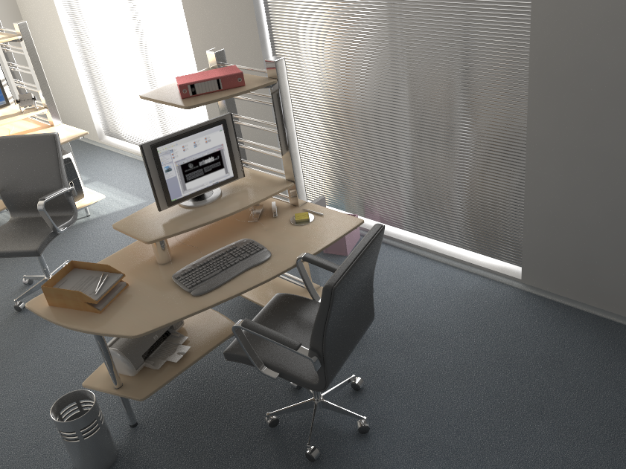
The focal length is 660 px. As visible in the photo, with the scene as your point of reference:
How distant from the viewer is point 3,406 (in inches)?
147

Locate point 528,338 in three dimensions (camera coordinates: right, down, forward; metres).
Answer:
(1.19, 0.57, 3.61)

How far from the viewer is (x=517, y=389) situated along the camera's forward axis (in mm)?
3297

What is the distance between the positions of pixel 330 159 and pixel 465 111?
49.3 inches

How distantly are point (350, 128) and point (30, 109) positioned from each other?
2.74 m

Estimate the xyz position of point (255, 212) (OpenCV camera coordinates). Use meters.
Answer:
(-0.32, -0.12, 3.71)

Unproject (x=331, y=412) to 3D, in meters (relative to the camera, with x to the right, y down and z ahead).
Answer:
(0.09, 0.91, 3.34)

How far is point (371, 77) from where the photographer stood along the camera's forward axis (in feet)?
13.6

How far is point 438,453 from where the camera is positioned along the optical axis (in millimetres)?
3030

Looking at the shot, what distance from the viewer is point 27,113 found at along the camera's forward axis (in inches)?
211

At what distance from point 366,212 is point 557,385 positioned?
6.36 feet

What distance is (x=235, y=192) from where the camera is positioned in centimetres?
362

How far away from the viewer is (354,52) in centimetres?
414

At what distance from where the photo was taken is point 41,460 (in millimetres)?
3343

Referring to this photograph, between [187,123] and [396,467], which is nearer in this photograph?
[396,467]

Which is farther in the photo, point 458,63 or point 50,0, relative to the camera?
point 50,0

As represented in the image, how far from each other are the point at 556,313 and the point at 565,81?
133cm

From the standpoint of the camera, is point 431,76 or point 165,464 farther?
point 431,76

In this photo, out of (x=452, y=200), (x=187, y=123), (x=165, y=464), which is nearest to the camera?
(x=165, y=464)

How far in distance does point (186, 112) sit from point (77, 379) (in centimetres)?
270

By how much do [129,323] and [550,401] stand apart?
204 cm

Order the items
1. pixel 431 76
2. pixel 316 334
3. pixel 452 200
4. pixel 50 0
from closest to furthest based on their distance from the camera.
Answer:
pixel 316 334 → pixel 431 76 → pixel 452 200 → pixel 50 0

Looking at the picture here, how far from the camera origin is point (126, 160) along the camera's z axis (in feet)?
21.6
